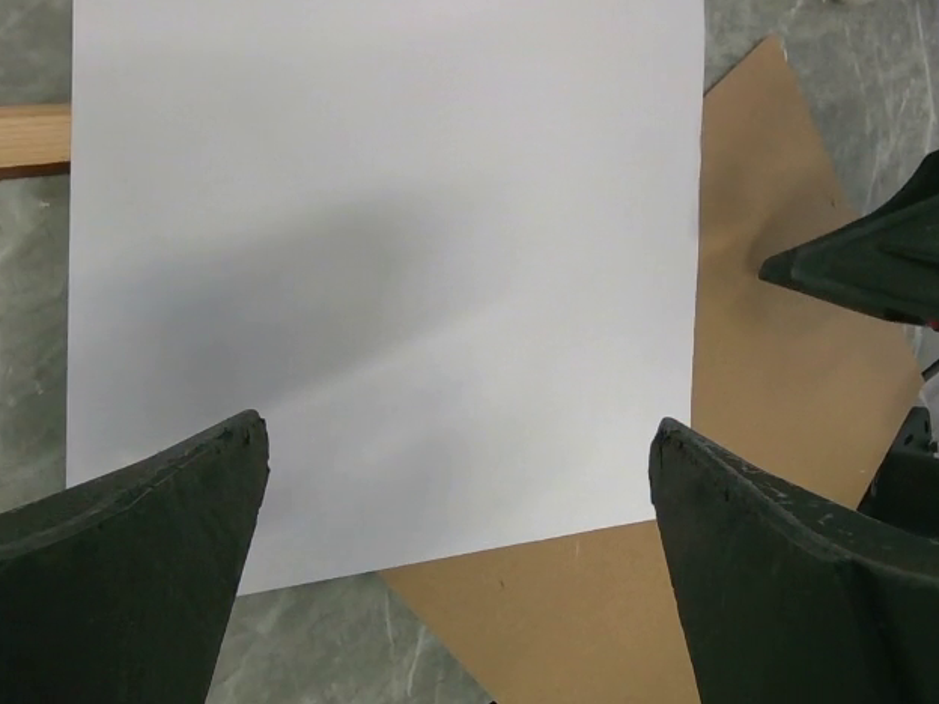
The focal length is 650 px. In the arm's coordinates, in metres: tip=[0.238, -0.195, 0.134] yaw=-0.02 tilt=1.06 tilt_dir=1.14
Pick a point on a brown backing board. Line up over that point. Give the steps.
Brown backing board: pixel (550, 612)
Going straight down, the gripper lands at: (282, 404)
Offset right in the image ≈ 0.132 m
Offset up in the image ≈ -0.103 m
Image right, in the arm's axes = (cos(yaw), sin(yaw)) = (cos(-0.02), sin(-0.02)) = (1.000, -0.020)
Image up, in the arm's axes = (-sin(yaw), cos(yaw)) = (0.020, 1.000)
Move = offset right * image right + offset up * image up = 0.132 * (1.000, -0.020) + (-0.103) * (0.020, 1.000) = (0.130, -0.106) m
Target = tip + move = (0.238, -0.195) + (0.130, -0.106) = (0.368, -0.301) m
Distance to move = sqrt(0.130^2 + (-0.106)^2) = 0.168 m
Lined up to begin with (within 0.02 m)? 0.168 >= 0.02, so no
